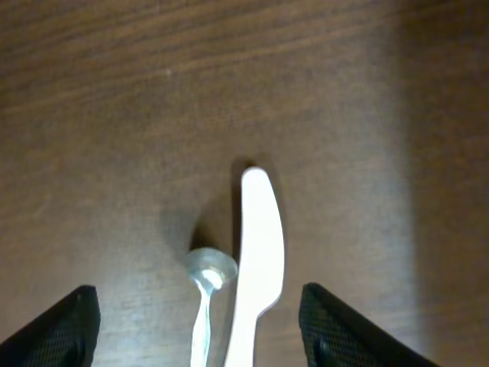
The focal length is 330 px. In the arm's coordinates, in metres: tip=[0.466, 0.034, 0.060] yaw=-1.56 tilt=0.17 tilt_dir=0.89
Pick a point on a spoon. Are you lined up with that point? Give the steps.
Spoon: pixel (211, 264)
Spot straight below the gripper: (218, 206)
Error right in the image ~ -0.002 m
Error up in the image ~ -0.031 m
Image right, in the arm's axes = (cos(yaw), sin(yaw)) = (cos(-1.56), sin(-1.56)) = (0.011, -1.000)
Image up, in the arm's axes = (-sin(yaw), cos(yaw)) = (1.000, 0.011)
Move = error right * image right + error up * image up = -0.002 * (0.011, -1.000) + (-0.031) * (1.000, 0.011) = (-0.031, 0.002) m
Goal = tip + move = (0.466, 0.034) + (-0.031, 0.002) = (0.435, 0.036) m
Length of the move = sqrt((-0.031)**2 + 0.002**2) = 0.031 m
Lined up (within 0.02 m)? 0.031 >= 0.02, so no
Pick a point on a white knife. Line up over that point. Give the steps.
White knife: pixel (260, 278)
Spot straight below the gripper: (218, 206)
Error right in the image ~ 0.023 m
Error up in the image ~ -0.038 m
Image right, in the arm's axes = (cos(yaw), sin(yaw)) = (cos(-1.56), sin(-1.56)) = (0.011, -1.000)
Image up, in the arm's axes = (-sin(yaw), cos(yaw)) = (1.000, 0.011)
Move = error right * image right + error up * image up = 0.023 * (0.011, -1.000) + (-0.038) * (1.000, 0.011) = (-0.038, -0.023) m
Goal = tip + move = (0.466, 0.034) + (-0.038, -0.023) = (0.428, 0.011) m
Length of the move = sqrt((-0.038)**2 + (-0.023)**2) = 0.044 m
Already lined up (within 0.02 m)? 0.044 >= 0.02, so no
